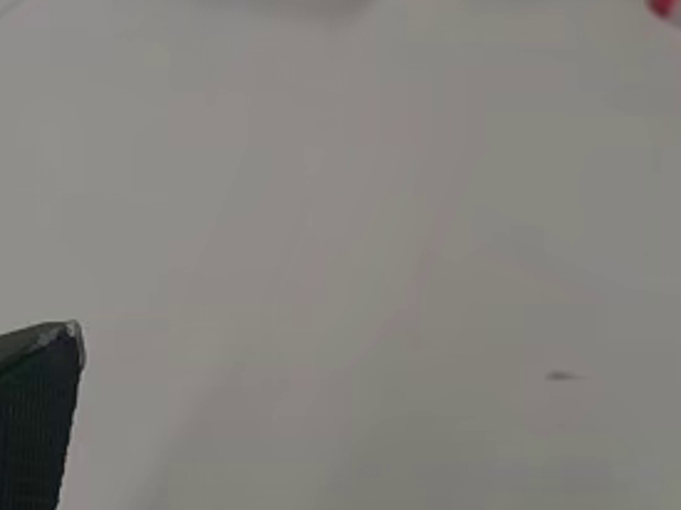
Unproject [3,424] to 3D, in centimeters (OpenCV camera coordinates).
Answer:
(-2.8, 1.4, 8.0)

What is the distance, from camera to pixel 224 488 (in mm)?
197

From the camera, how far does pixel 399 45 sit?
0.324 m

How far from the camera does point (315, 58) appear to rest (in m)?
0.320

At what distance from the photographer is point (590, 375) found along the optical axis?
214 mm

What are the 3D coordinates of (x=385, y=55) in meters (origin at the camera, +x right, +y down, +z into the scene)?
(0.015, -0.065, 0.320)

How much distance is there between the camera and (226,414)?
21.1 centimetres

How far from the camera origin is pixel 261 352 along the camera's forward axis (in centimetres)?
22.4

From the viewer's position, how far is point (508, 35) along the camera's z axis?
1.069 ft

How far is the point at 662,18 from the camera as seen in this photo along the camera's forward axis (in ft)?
1.073

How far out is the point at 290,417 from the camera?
210 mm

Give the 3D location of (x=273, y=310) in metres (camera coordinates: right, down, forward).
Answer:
(-0.016, 0.013, 0.233)
